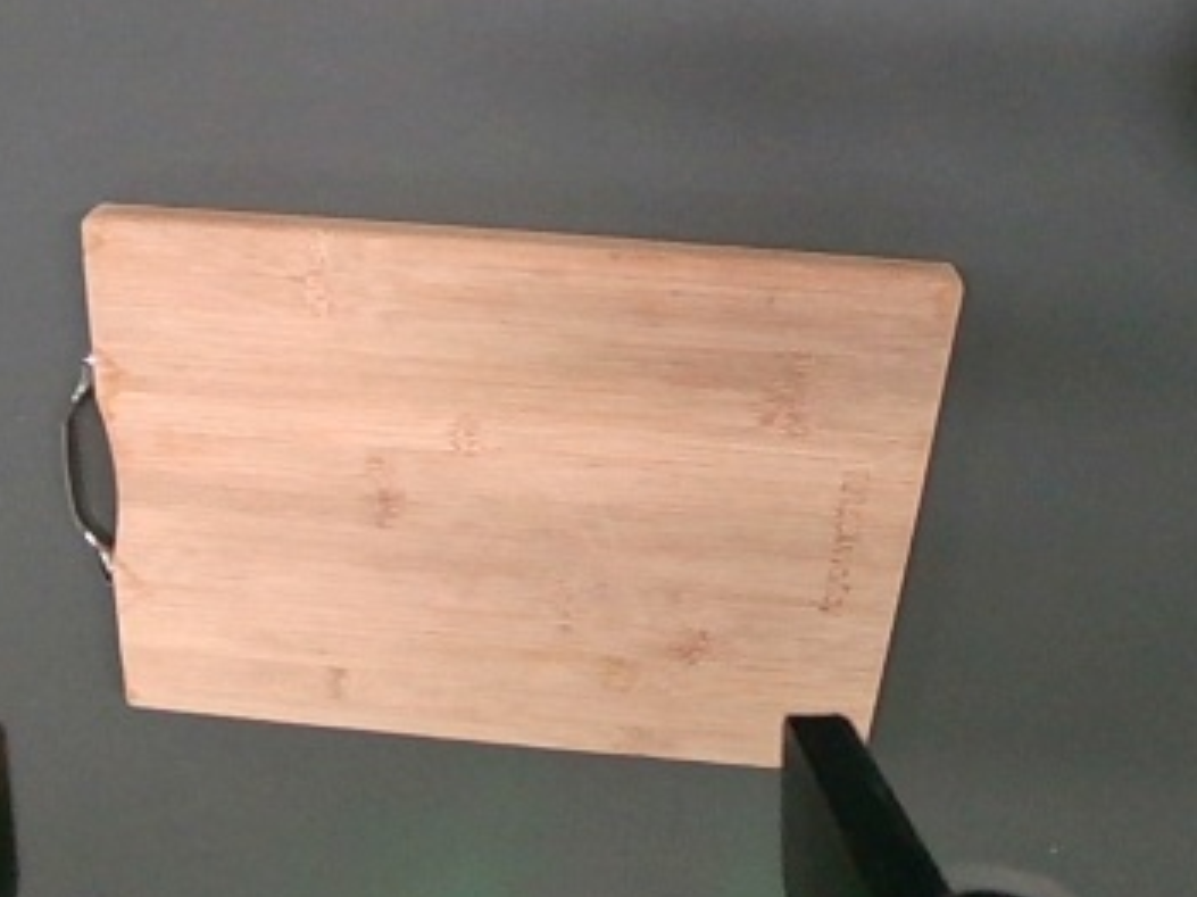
The wooden cutting board is roughly 0.323m across.
The wooden cutting board appears at a camera distance of 0.532m.
